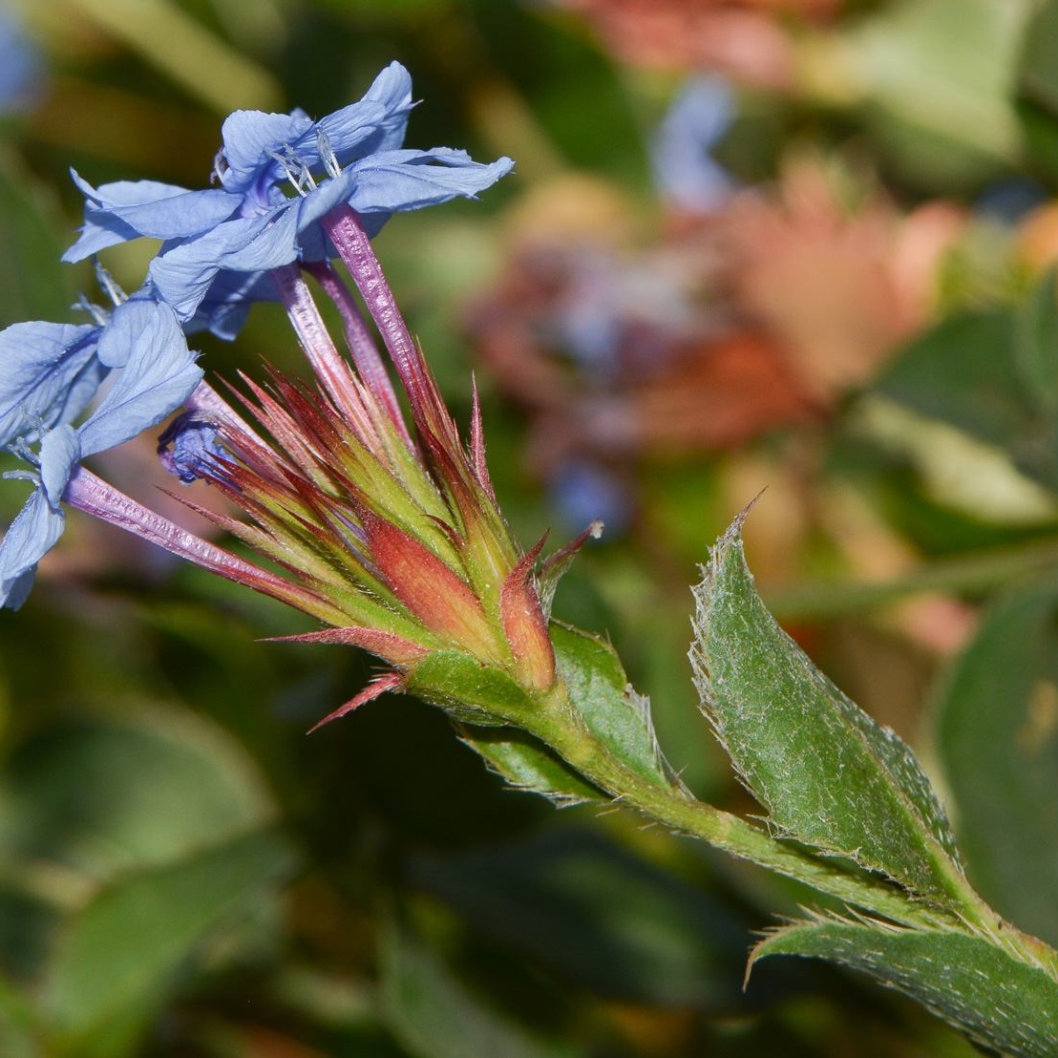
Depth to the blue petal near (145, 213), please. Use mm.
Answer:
82 millimeters
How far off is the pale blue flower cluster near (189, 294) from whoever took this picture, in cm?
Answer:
8.3 centimeters
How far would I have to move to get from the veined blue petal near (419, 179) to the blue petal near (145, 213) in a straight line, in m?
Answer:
0.012 meters
